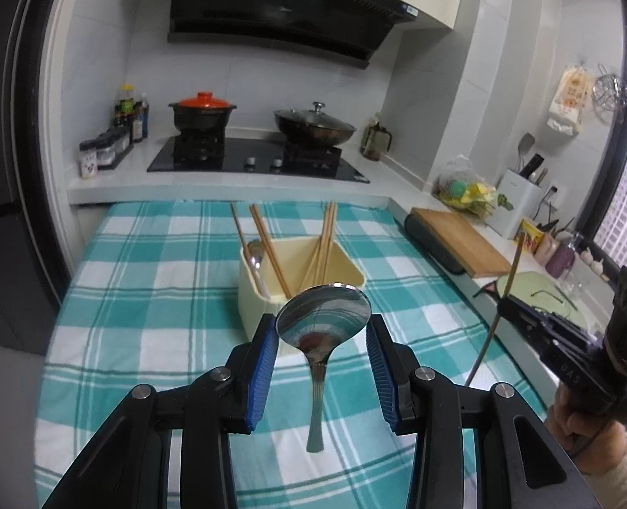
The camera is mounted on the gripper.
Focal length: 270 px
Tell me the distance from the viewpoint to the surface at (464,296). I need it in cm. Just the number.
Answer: 60.3
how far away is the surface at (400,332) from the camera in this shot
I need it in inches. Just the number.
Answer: 18.5
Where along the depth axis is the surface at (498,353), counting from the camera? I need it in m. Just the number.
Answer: 0.454
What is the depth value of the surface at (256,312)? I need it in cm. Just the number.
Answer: 33.1
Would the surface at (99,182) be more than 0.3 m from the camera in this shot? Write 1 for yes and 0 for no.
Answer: 1
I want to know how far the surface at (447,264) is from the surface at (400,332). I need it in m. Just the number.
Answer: 0.267
